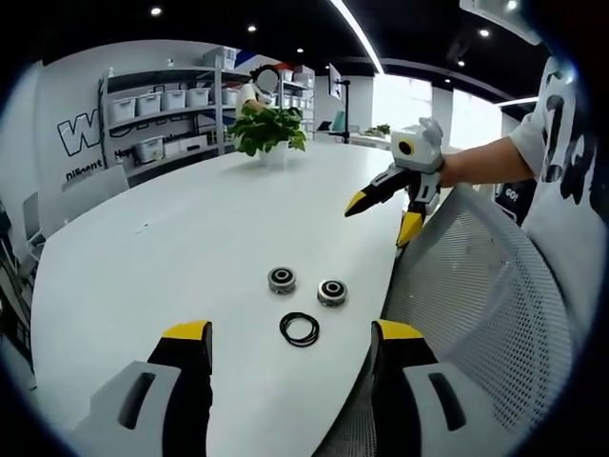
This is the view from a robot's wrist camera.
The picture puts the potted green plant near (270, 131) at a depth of 79.6 cm.
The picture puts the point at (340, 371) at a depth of 18.7 cm.
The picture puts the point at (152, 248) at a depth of 35.9 cm.
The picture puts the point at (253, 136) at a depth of 81.0 cm.
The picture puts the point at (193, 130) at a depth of 237.0 cm.
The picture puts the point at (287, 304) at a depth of 27.1 cm.
